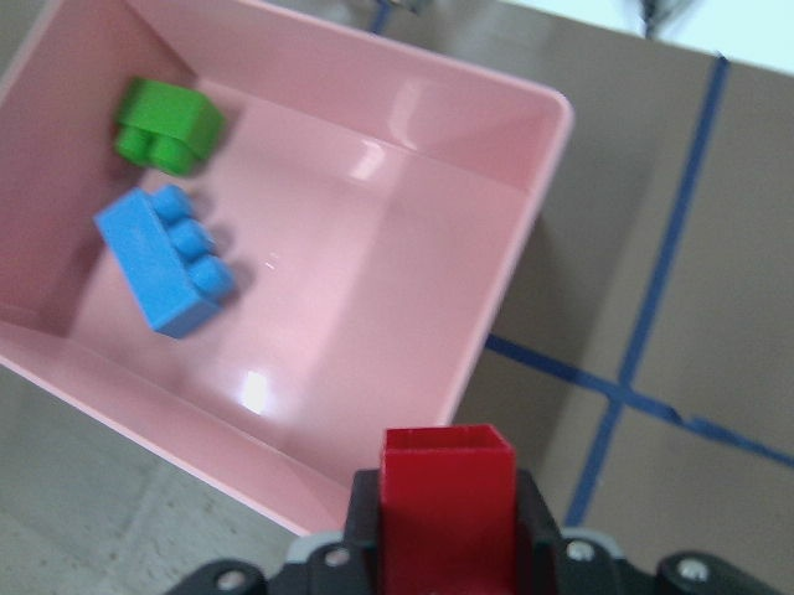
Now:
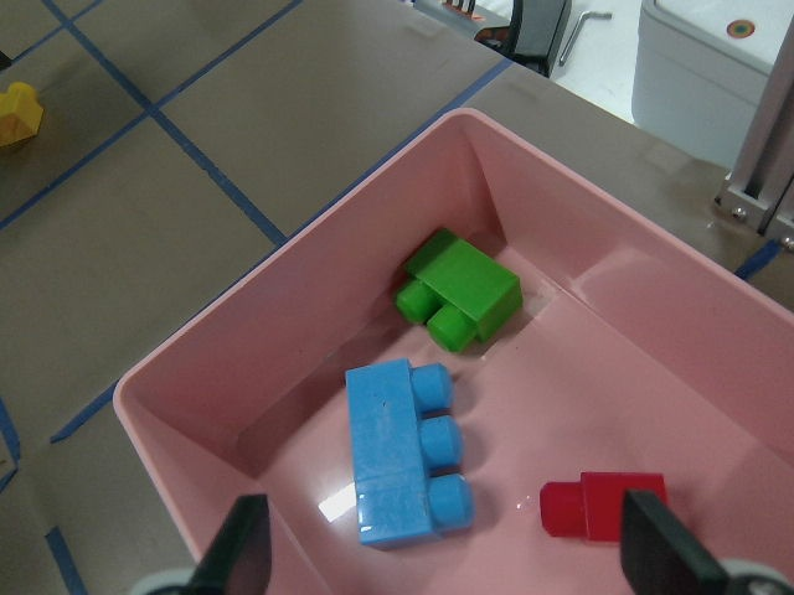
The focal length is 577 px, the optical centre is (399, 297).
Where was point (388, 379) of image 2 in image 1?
[132, 210]
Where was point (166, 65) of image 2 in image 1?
out of view
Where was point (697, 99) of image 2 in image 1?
out of view
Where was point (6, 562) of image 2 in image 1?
out of view
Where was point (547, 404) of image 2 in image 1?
[268, 186]
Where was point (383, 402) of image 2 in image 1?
[134, 228]
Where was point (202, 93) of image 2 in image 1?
out of view
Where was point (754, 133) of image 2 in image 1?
out of view
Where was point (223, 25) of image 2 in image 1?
out of view
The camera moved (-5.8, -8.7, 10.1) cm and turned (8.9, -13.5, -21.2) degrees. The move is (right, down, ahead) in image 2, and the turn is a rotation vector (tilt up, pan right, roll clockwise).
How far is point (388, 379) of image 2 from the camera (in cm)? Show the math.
In image 1: (132, 210)
Lens distortion: small
Without the rotation = (132, 210) rotated by (-8.9, 13.5, 21.2) degrees = (313, 243)
Disparity in y = 243 − 379 = -136 px
Pixels from centre = 243 − 297 = -54 px
Depth = (focal length × move down − pixels from centre × move ahead) / disparity = (577 × (-8.7) − (-54) × 10.1) / (-136) = (-5019.9 − (-545.4)) / (-136) = -4474.5 / (-136) = 32.9 cm
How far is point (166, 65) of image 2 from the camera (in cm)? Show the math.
In image 1: out of view, so can't triangulate
Estimated depth ≈ 58.2 cm
